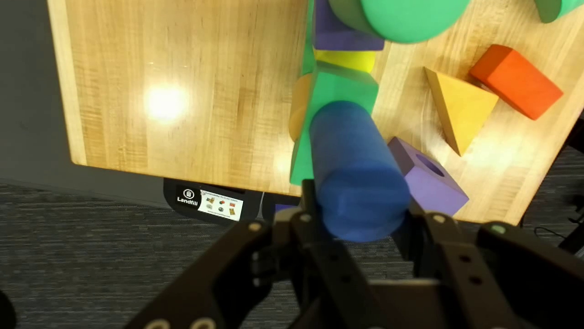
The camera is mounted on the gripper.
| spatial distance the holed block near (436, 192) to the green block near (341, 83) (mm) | 213 |
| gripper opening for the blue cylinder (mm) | 36 |
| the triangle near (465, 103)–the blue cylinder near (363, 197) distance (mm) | 268 |
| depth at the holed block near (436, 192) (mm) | 347 |
